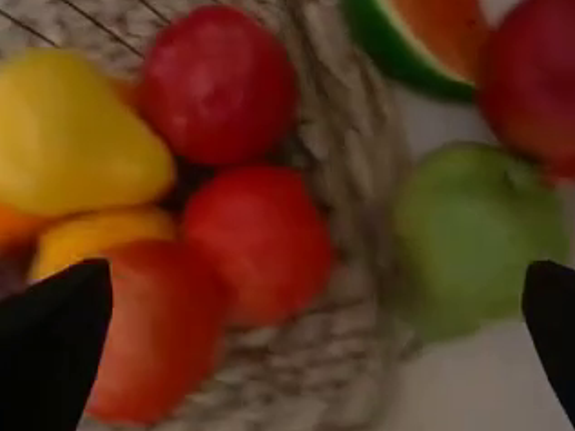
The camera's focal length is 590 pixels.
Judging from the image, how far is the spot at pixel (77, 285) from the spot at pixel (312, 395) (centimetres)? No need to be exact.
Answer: Looks like 25 centimetres.
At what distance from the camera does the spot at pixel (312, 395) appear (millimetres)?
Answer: Around 319 millimetres.
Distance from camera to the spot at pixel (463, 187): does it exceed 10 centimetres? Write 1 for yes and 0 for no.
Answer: 1
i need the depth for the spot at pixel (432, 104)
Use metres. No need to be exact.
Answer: It's 0.31 metres away.
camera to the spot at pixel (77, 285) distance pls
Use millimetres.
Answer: The depth is 91 millimetres.
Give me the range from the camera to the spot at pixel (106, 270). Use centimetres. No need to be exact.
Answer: About 11 centimetres from the camera.
